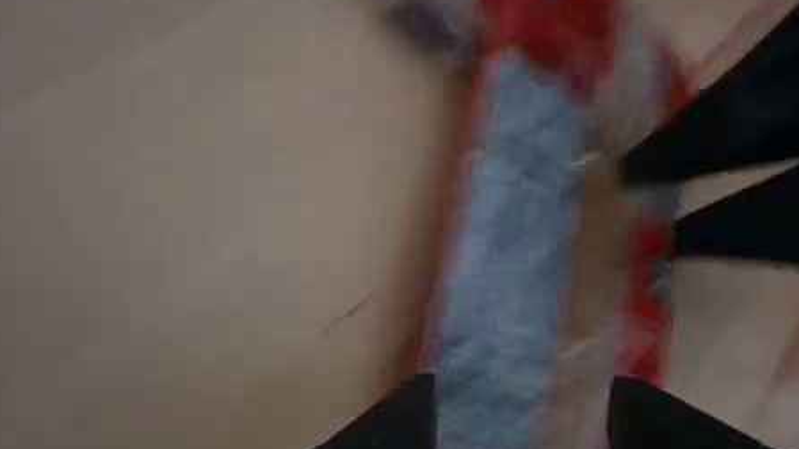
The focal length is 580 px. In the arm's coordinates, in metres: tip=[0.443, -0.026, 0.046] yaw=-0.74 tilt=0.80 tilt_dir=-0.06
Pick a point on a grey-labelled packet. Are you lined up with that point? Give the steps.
Grey-labelled packet: pixel (504, 314)
Where the gripper would land if lowered straight down: (398, 395)
Offset right in the image ≈ 0.022 m
Offset up in the image ≈ 0.020 m
Image right, in the arm's axes = (cos(yaw), sin(yaw)) = (cos(-0.74), sin(-0.74)) = (0.738, -0.674)
Image up, in the arm's axes = (-sin(yaw), cos(yaw)) = (0.674, 0.738)
Move = offset right × image right + offset up × image up = 0.022 × (0.738, -0.674) + 0.020 × (0.674, 0.738) = (0.030, 0.000) m
Target = tip + move = (0.443, -0.026) + (0.030, 0.000) = (0.473, -0.026) m
Length of the move = √(0.030² + 0.000²) = 0.030 m
Lined up (within 0.02 m)? 0.030 ≥ 0.02, so no
